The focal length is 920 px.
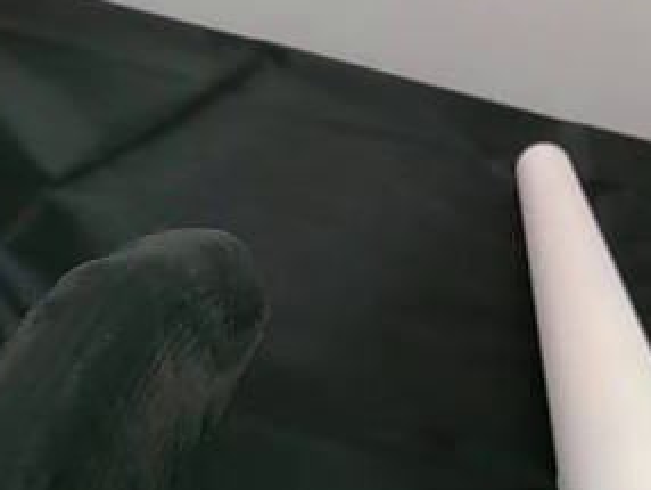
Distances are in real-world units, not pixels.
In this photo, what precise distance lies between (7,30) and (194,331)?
17.87 inches

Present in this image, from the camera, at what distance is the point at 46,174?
38.4 centimetres

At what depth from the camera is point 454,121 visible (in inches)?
19.86

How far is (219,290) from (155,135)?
0.356m

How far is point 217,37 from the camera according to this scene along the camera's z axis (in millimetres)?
527

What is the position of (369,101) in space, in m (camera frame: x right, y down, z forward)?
(0.025, -0.081, 0.513)

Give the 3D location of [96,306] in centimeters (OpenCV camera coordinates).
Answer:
(-1.8, 0.5, 7.7)

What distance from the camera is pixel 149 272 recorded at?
0.082 m

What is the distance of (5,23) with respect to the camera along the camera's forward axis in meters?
0.499

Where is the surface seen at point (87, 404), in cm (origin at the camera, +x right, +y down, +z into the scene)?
(-1.6, 1.1, 6.8)

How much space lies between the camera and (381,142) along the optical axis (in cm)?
48.2

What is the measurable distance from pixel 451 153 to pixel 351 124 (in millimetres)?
57

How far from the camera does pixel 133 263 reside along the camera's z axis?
0.083m

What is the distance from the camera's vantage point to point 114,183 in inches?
15.53

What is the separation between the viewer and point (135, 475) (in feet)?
0.236
